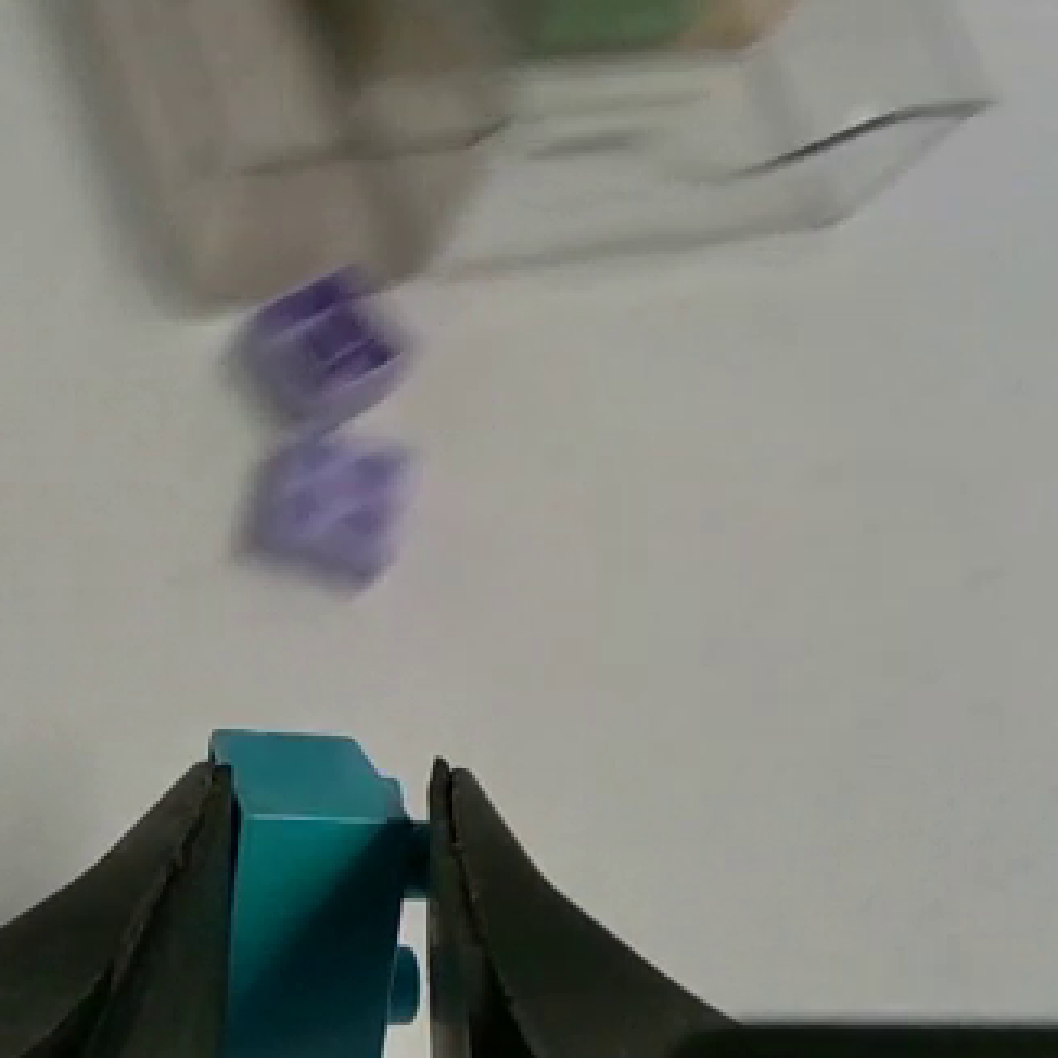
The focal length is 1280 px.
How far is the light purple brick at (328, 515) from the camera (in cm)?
32.7
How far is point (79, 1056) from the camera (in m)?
0.071
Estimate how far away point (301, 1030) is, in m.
0.138
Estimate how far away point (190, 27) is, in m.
0.381
